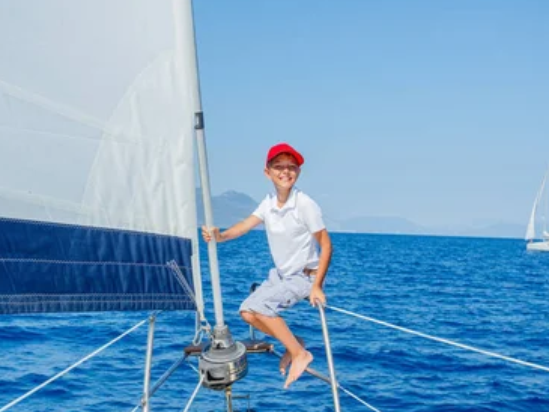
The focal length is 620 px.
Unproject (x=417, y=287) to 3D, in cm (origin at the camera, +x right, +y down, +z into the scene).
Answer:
(495, 284, 2155)

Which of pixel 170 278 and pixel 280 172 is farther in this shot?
pixel 280 172

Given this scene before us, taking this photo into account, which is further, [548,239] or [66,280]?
[548,239]

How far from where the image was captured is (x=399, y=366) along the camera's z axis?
9550 mm

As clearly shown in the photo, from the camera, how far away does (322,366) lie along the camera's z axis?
9.02 meters

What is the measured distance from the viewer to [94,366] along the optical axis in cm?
886

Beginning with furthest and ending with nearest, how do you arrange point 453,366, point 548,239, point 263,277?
point 548,239 → point 263,277 → point 453,366

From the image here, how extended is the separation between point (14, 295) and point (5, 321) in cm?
1045

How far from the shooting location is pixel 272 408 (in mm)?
7159

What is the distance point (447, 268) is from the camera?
3457cm

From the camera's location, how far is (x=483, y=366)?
995cm

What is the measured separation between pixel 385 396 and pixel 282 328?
4629mm

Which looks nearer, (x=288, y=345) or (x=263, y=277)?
(x=288, y=345)

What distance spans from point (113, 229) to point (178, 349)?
7265 millimetres

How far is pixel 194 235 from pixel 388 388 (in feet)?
19.2

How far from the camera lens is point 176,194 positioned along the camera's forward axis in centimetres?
316

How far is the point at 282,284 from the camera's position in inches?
157

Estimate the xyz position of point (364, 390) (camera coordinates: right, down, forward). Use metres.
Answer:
(1.17, 2.40, 8.08)

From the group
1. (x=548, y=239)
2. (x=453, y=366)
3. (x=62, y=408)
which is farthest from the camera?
(x=548, y=239)

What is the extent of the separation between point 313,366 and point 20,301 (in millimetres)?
6929

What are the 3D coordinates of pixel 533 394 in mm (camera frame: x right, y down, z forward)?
(3475, 2538, 8418)

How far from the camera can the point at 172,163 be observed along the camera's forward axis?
122 inches

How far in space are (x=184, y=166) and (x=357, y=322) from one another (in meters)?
10.9
